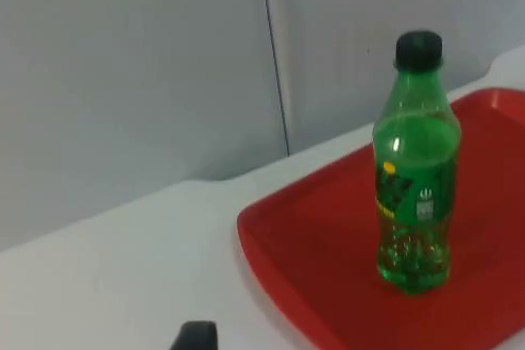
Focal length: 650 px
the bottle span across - 0.056 meters
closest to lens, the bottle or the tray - the bottle
